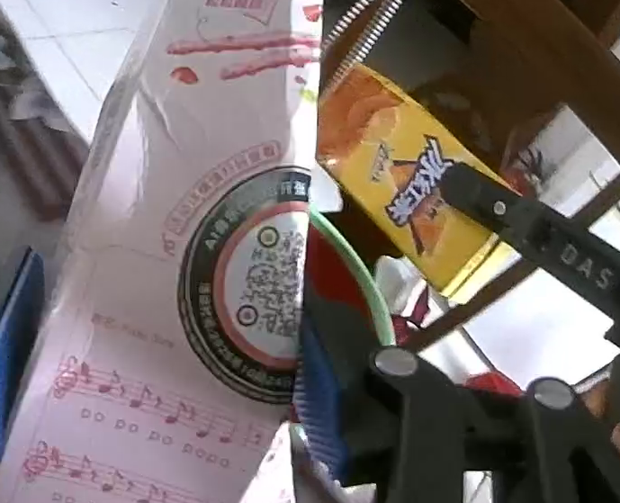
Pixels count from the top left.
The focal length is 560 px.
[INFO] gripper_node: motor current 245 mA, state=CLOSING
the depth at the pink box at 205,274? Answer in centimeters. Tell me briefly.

About 9.4 centimetres.

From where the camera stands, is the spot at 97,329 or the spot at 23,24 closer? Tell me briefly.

It looks like the spot at 97,329 is nearer.

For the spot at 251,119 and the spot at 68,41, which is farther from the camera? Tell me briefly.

Farther: the spot at 68,41

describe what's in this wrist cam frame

A black gripper is next to a yellow drink carton with Chinese lettering, with a pale pink printed package showing music notes and a round QR code label filling much of the left side.

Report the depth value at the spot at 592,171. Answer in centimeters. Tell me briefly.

Around 148.2 centimetres.

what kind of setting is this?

Cluttered indoor space with wooden furniture

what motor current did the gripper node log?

The gripper node logged a motor current of 245 mA.

